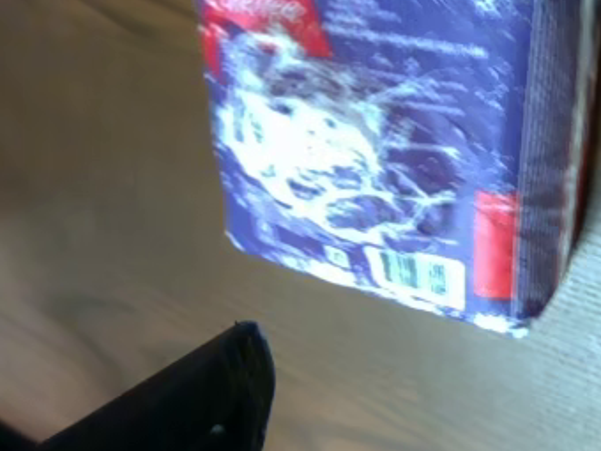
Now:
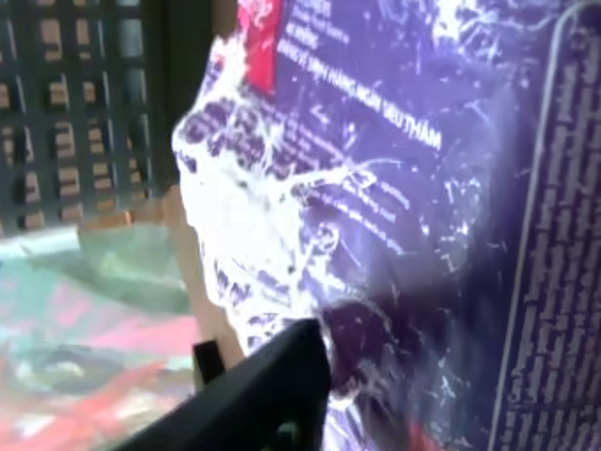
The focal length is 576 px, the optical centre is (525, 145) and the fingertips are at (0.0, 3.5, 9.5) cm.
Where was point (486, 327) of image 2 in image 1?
[515, 126]
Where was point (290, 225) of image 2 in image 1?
[376, 123]
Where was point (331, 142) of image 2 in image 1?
[392, 71]
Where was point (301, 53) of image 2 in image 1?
[349, 28]
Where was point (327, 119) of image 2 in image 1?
[386, 59]
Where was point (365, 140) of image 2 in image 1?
[423, 63]
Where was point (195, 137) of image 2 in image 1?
[276, 92]
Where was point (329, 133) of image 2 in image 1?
[390, 67]
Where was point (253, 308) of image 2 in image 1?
[328, 198]
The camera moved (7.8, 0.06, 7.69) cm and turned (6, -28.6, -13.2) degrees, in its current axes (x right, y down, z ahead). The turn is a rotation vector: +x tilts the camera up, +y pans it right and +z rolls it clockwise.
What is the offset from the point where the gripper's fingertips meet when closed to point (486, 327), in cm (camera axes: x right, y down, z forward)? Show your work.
Match in image 1: (515, 126)
Lens distortion: small
Without the rotation = (515, 126) rotated by (-6, 28.6, 13.2) degrees = (822, 223)
Disparity in x = 822 - 486 = 336 px
Pixels from centre = 822 - 525 = 297 px
Depth = (focal length * move right - pixels from centre * move ahead) / disparity = (576 * 7.8 - 297 * 7.69) / 336 = (4492.8 - 2283.93) / 336 = 2208.87 / 336 = 6.6 cm
Right of the camera = (x - centre x) * depth / focal length = (486 - 525) * 6.6 / 576 = -0.4 cm
Down from the camera = (y - centre y) * depth / focal length = (327 - 145) * 6.6 / 576 = 2.1 cm
Offset = (right, down, depth) - fingertips = (-0.4, 2.1, 6.6) - (0.0, 3.5, 9.5) = (-0.4, -1.4, -2.9) cm
Would the fingertips close on that exact spot? no
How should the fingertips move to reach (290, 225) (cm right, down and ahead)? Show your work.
Match in image 1: (376, 123)
Lens distortion: small
Without the rotation = (376, 123) rotated by (-6, 28.6, 13.2) degrees = (669, 184)
Disparity in x = 669 - 290 = 379 px
Pixels from centre = 669 - 525 = 144 px
Depth = (focal length * move right - pixels from centre * move ahead) / disparity = (576 * 7.8 - 144 * 7.69) / 379 = (4492.8 - 1107.36) / 379 = 3385.44 / 379 = 8.9 cm
Right of the camera = (x - centre x) * depth / focal length = (290 - 525) * 8.9 / 576 = -3.6 cm
Down from the camera = (y - centre y) * depth / focal length = (225 - 145) * 8.9 / 576 = 1.2 cm
Offset = (right, down, depth) - fingertips = (-3.6, 1.2, 8.9) - (0.0, 3.5, 9.5) = (-3.6, -2.3, -0.6) cm
Would the fingertips close on that exact spot? no
